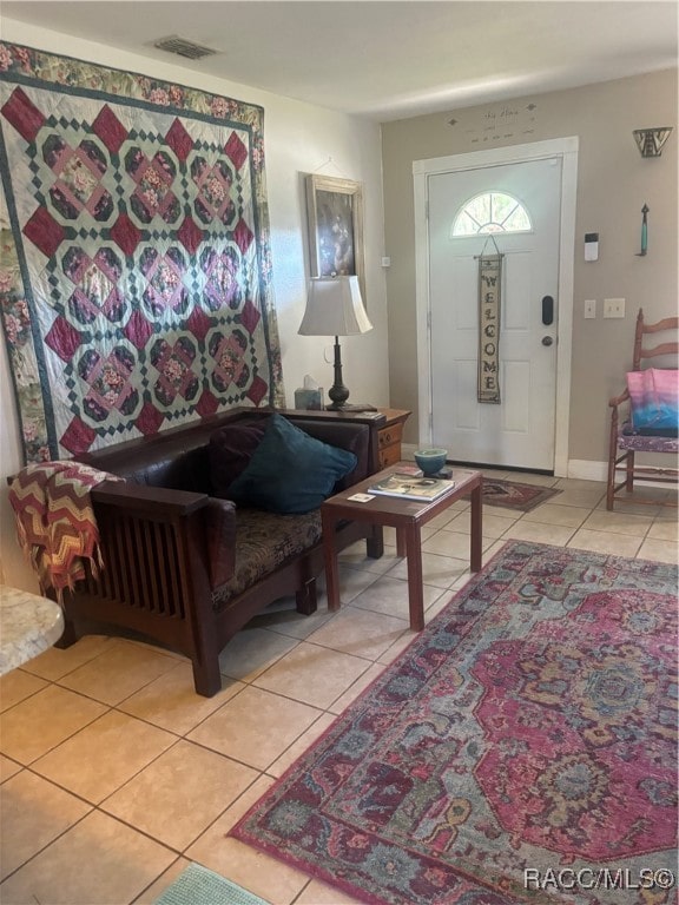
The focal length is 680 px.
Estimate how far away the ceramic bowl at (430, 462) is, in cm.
299.4
